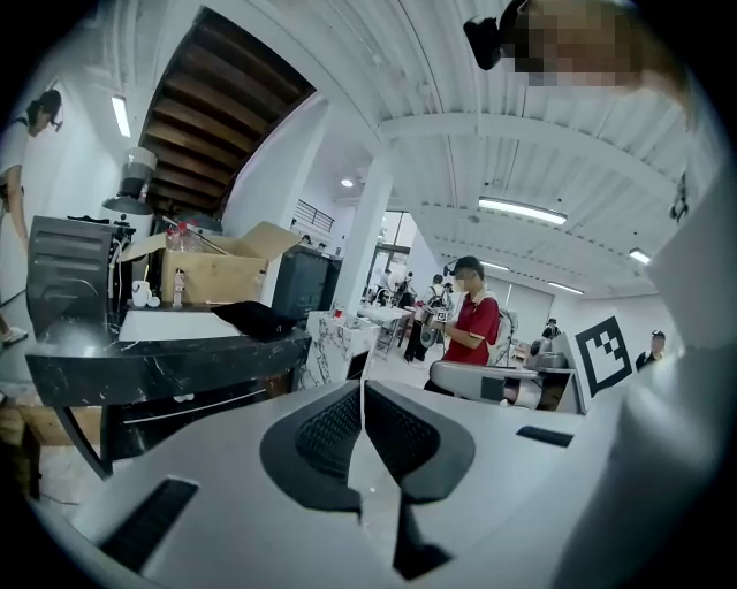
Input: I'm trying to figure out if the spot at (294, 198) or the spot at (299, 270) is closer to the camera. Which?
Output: spot at (294, 198)
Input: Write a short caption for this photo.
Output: Fisheye gripper view of a busy white-walled workspace
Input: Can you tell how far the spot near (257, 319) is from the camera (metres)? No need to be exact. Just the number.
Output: 0.7
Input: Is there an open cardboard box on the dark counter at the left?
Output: Yes, an open cardboard box is sitting on the counter.
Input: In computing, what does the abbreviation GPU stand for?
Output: Graphics processing unit
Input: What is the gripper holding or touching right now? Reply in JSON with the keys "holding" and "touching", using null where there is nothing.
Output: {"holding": null, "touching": null}
